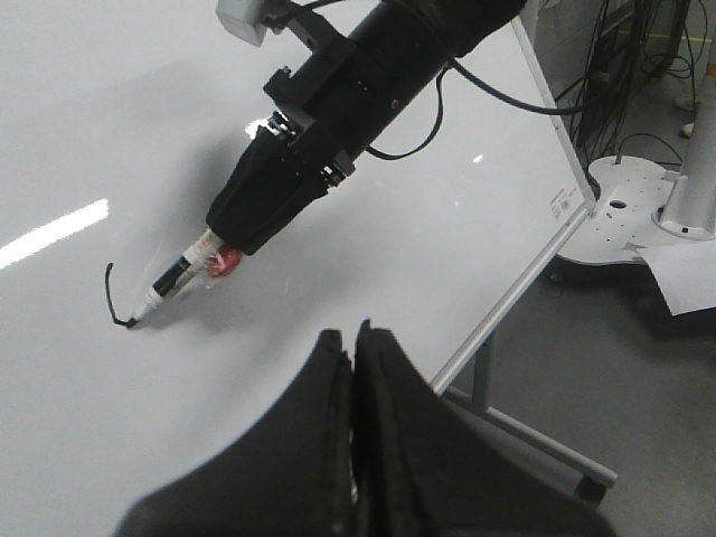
Which one is more distant from the lens: point (657, 200) or point (643, 443)? Answer in JSON. -> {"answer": "point (657, 200)"}
Not the pixel distance, the real one: how far is point (643, 443) from point (313, 464), in centimeters? Round it. Answer in JSON. -> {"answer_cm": 152}
I'd like the distance from the camera to point (9, 24). I need it in centimeters. Round it. Answer in JSON. -> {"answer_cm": 34}
Compute the norm of the vector from point (9, 24) to point (298, 159). I need it in centimeters. Round it. Answer in JSON. -> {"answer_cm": 20}
